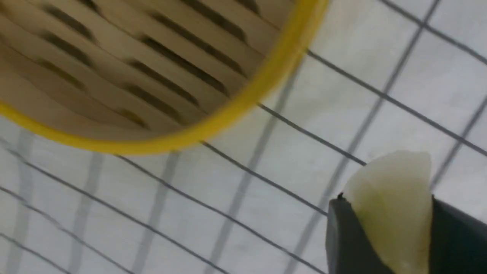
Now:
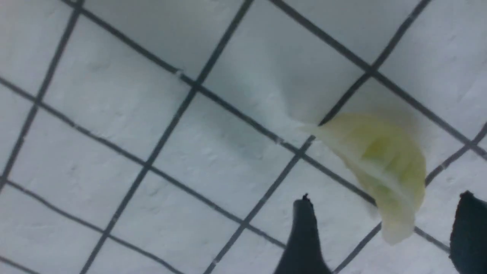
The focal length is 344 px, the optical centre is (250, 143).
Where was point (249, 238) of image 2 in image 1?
out of view
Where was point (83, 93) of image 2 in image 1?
[231, 257]
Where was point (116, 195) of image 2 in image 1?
out of view
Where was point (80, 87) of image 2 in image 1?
[230, 254]
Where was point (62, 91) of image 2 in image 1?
[221, 256]
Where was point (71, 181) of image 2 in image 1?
out of view
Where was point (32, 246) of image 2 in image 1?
out of view
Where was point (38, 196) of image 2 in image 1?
out of view
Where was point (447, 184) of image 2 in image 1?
out of view
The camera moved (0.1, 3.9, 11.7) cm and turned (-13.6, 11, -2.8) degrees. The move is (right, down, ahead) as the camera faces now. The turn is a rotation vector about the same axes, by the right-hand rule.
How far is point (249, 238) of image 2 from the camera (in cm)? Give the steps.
Match in image 1: out of view, so can't triangulate
Depth ≈ 15.6 cm
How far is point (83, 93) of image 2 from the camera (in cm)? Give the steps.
Match in image 1: (231, 257)
Lens distortion: small
Corrected for the turn = (231, 257) rotated by (13.6, -11, 2.8) degrees = (162, 171)
Shift in x = 162 - 83 = 79 px
Pixels from centre = 162 - 250 = -88 px
Depth = (focal length × move right - pixels from centre × move ahead) / shift = (344 × 0.1 - (-88) × 11.7) / 79 = (34.4 - (-1029.6)) / 79 = 1064 / 79 = 13.5 cm
